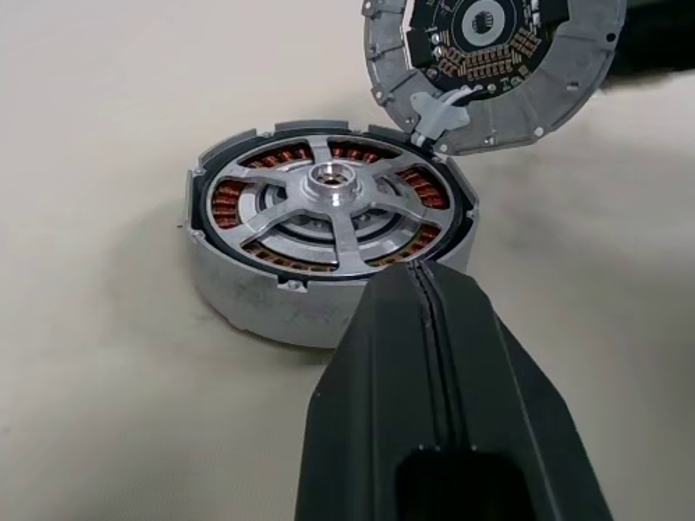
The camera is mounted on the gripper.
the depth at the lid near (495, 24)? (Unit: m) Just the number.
0.178

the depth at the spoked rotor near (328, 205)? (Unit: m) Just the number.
0.183

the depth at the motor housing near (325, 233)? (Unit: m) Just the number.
0.179

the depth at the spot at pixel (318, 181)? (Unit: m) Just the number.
0.188

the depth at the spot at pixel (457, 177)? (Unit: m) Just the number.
0.193

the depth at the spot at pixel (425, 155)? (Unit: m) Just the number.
0.206

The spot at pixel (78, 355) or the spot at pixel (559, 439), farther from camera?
spot at pixel (78, 355)

